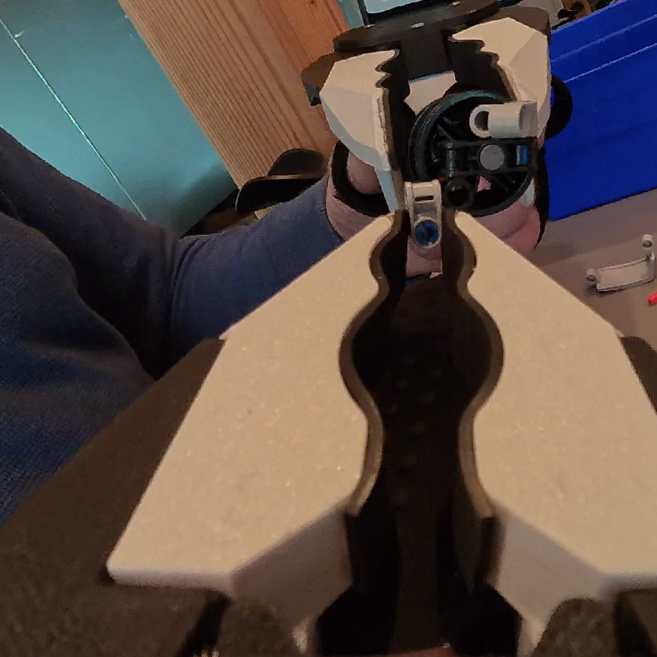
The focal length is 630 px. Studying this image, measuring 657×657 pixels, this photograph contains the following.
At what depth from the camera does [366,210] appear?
26.7cm

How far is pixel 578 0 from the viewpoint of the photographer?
13.511ft

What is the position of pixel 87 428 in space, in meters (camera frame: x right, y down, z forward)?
(-0.104, 0.041, 0.310)

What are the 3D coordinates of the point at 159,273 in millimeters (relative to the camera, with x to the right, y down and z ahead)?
(-109, -42, 451)

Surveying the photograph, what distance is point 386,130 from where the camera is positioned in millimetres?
168

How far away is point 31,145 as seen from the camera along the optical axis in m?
2.846

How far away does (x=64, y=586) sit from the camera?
6.9 cm

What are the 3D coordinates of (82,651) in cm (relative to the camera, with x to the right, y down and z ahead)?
(-2.1, 2.8, 6.4)

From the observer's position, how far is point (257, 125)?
761 millimetres

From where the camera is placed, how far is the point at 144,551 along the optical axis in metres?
0.071

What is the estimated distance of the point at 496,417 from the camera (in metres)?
0.080

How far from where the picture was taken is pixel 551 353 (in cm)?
8.8
